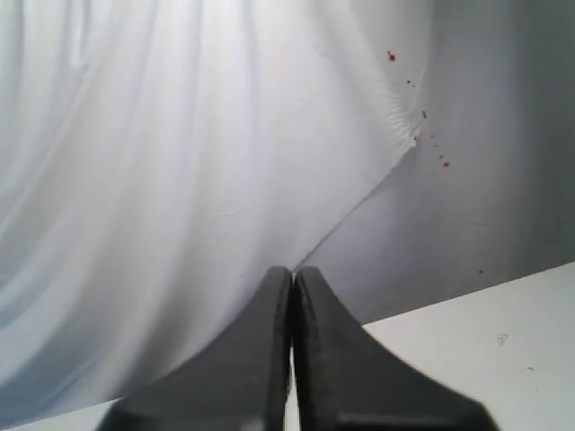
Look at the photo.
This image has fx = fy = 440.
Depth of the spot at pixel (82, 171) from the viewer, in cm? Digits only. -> 98.2
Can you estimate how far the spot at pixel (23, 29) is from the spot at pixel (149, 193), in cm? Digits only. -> 41.5
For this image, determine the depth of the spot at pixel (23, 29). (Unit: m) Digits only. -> 0.912
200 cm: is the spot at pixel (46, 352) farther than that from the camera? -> no
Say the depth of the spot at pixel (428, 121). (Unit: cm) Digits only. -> 83.0
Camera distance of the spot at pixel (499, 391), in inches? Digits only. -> 19.5
